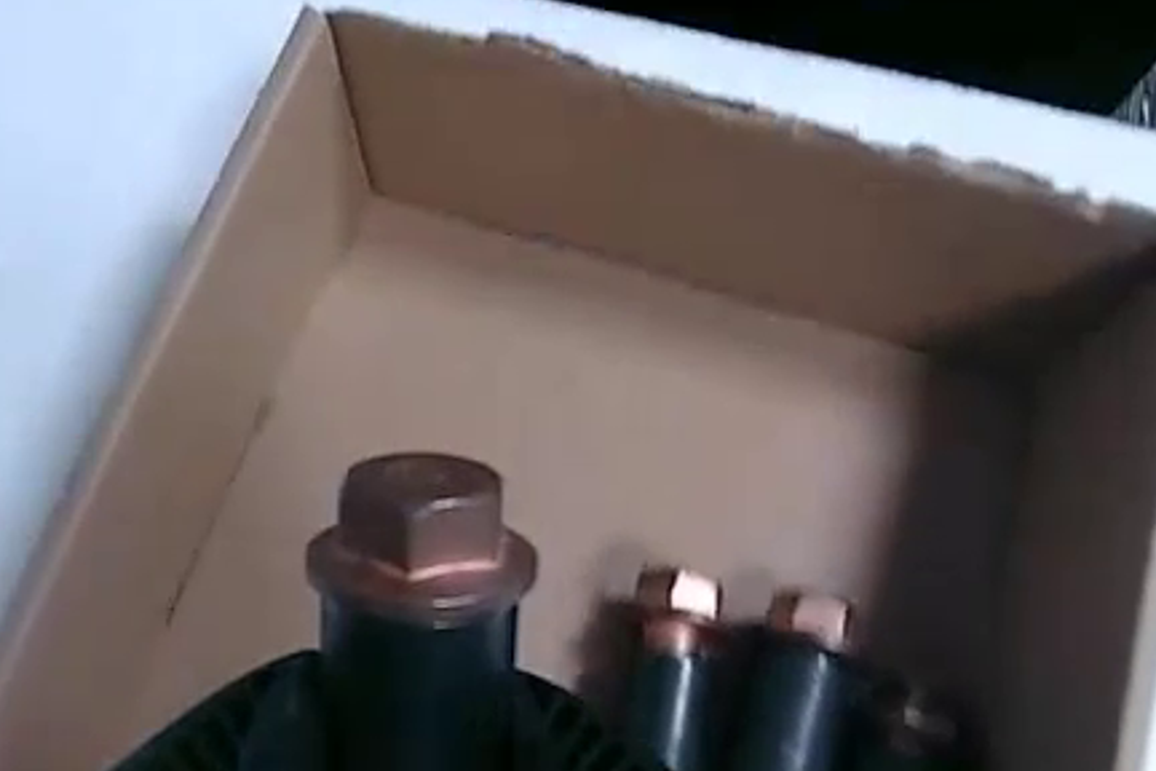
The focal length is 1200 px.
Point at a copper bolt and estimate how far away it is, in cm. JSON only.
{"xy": [812, 617], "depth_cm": 20.8}
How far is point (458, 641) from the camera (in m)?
0.120
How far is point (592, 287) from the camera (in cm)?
25.2
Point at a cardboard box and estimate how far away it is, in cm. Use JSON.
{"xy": [758, 349], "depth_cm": 24.5}
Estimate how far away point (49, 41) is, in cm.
29.0
